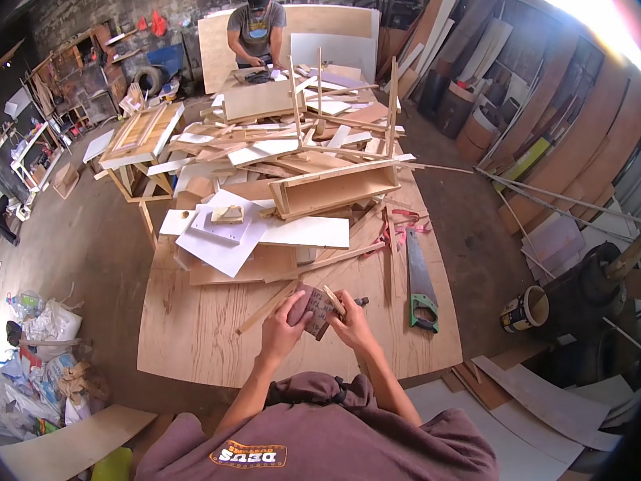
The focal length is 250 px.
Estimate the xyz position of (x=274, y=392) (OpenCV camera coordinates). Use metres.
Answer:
(-0.100, 0.358, 0.491)

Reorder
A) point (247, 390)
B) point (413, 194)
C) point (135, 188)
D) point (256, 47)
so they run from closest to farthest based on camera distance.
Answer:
point (247, 390) < point (413, 194) < point (256, 47) < point (135, 188)

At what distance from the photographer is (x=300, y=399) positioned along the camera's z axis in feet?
1.50

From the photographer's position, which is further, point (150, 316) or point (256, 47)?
point (256, 47)

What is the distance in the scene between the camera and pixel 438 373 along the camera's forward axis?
1.37m

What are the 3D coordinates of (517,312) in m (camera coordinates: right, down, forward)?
(1.535, 0.568, 1.391)

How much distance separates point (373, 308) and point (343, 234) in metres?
0.28

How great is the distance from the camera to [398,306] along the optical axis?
2.779 ft

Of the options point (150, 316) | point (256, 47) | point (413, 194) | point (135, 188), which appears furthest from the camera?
point (135, 188)

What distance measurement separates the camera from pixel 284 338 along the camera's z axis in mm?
465

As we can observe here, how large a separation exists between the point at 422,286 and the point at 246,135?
111.8cm

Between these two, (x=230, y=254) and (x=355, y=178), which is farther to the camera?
(x=355, y=178)

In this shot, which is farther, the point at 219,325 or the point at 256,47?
the point at 256,47

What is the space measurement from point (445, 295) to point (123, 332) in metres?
1.96

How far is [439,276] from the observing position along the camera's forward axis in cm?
90.7

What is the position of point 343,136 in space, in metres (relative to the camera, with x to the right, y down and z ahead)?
(0.120, -0.517, 1.145)

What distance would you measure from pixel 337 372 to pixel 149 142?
6.483 feet

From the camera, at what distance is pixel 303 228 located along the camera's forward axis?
821 millimetres

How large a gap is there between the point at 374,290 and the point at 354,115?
1018 millimetres

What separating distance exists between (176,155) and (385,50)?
3471mm

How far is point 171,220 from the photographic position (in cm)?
81.9

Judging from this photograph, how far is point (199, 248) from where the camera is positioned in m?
0.75

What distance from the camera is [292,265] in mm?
879
